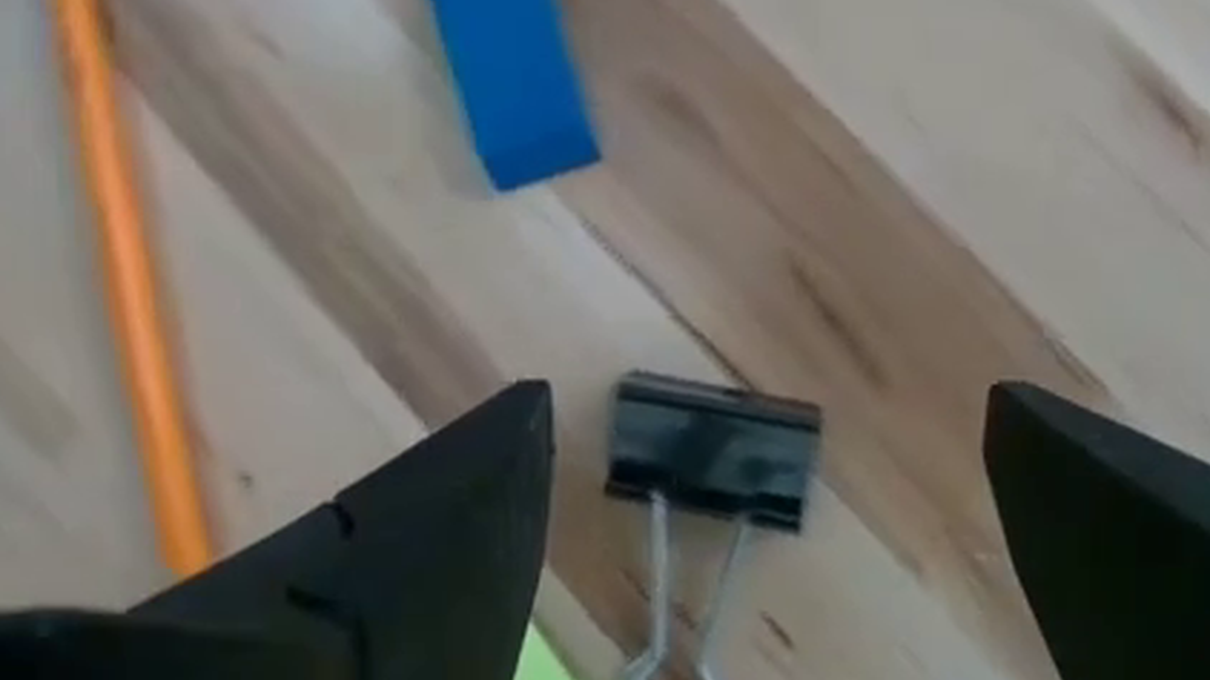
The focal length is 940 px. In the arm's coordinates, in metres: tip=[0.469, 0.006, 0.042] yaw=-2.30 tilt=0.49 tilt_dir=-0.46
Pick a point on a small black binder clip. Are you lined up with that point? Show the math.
Small black binder clip: pixel (712, 454)
Going straight down, the gripper lands at: (797, 404)
Gap right in the image ≈ -0.013 m
Gap up in the image ≈ -0.008 m
Image right, in the arm's axes = (cos(yaw), sin(yaw)) = (cos(-2.30), sin(-2.30)) = (-0.666, -0.746)
Image up, in the arm's axes = (-sin(yaw), cos(yaw)) = (0.746, -0.666)
Move = gap right × image right + gap up × image up = -0.013 × (-0.666, -0.746) + (-0.008) × (0.746, -0.666) = (0.003, 0.015) m
Target = tip + move = (0.469, 0.006) + (0.003, 0.015) = (0.472, 0.021) m
Length of the move = √(0.003² + 0.015²) = 0.015 m
Lined up (within 0.02 m)? 0.015 < 0.02, so yes
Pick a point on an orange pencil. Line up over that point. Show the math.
Orange pencil: pixel (107, 182)
Going straight down, the gripper lands at: (797, 404)
Gap right in the image ≈ -0.123 m
Gap up in the image ≈ 0.039 m
Image right, in the arm's axes = (cos(yaw), sin(yaw)) = (cos(-2.30), sin(-2.30)) = (-0.666, -0.746)
Image up, in the arm's axes = (-sin(yaw), cos(yaw)) = (0.746, -0.666)
Move = gap right × image right + gap up × image up = -0.123 × (-0.666, -0.746) + 0.039 × (0.746, -0.666) = (0.111, 0.066) m
Target = tip + move = (0.469, 0.006) + (0.111, 0.066) = (0.580, 0.072) m
Length of the move = √(0.111² + 0.066²) = 0.129 m
Lined up before the move (within 0.02 m)? 0.129 ≥ 0.02, so no
